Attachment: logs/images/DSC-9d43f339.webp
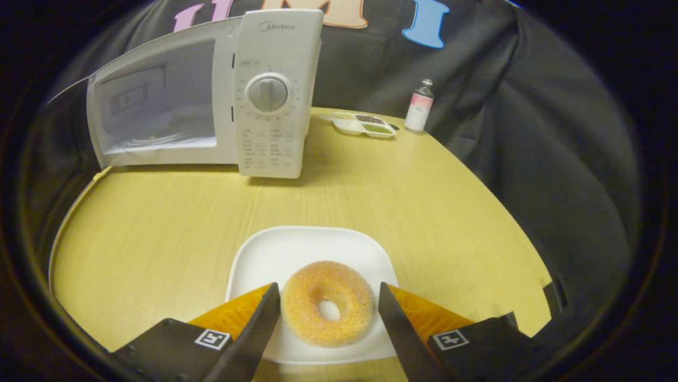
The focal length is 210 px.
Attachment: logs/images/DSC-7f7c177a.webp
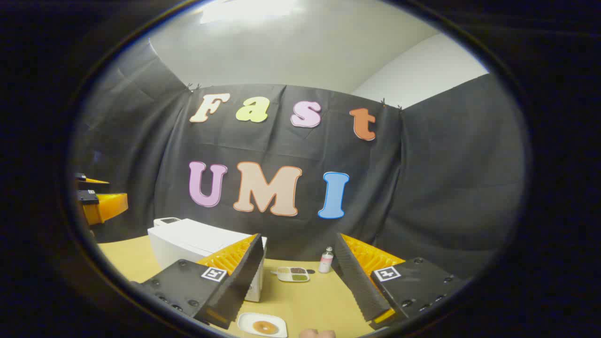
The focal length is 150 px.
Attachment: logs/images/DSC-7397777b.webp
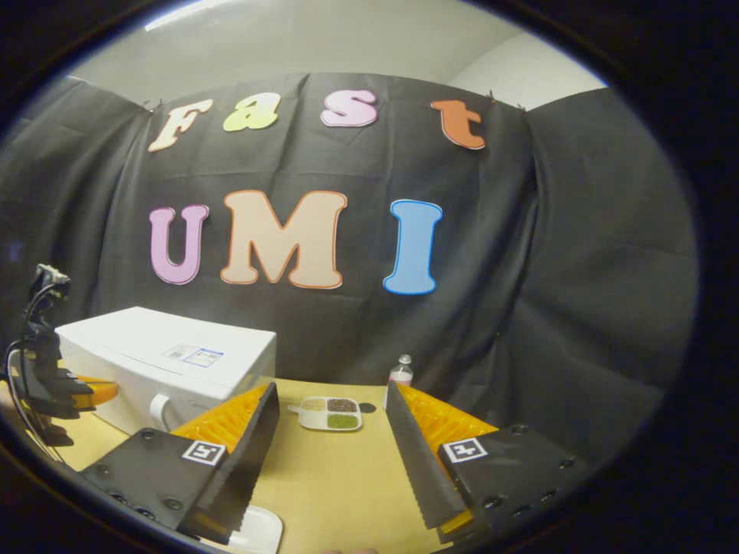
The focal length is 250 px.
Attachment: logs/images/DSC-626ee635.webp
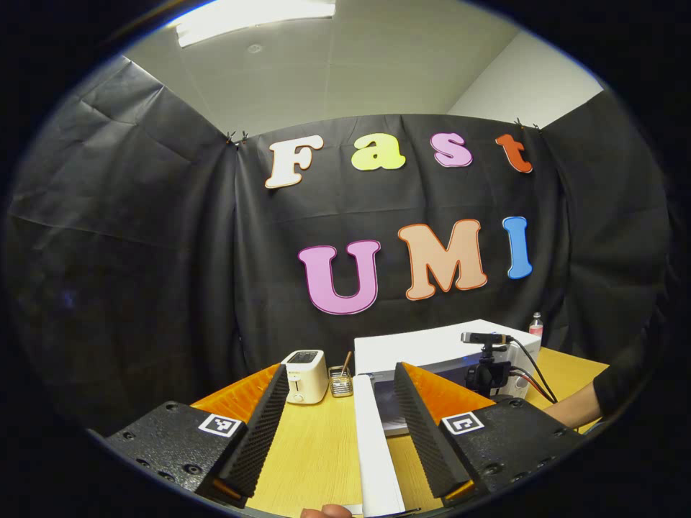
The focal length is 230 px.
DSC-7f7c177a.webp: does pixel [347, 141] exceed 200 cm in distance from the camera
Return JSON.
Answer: {"answer": false}
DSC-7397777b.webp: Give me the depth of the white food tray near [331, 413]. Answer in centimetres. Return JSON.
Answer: {"answer_cm": 52.6}
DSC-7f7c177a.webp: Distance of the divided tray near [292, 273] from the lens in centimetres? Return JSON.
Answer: {"answer_cm": 59.5}
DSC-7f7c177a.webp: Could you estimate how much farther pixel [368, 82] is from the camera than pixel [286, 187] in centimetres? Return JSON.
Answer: {"answer_cm": 84.5}
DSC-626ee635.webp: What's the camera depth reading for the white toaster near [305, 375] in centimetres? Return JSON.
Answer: {"answer_cm": 56.1}
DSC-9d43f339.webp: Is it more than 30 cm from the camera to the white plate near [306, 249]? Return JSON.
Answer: {"answer": false}
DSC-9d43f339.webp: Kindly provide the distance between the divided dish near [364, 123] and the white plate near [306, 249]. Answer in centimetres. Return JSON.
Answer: {"answer_cm": 40.7}
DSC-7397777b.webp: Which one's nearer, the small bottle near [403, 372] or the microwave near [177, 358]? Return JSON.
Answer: {"answer": "microwave"}
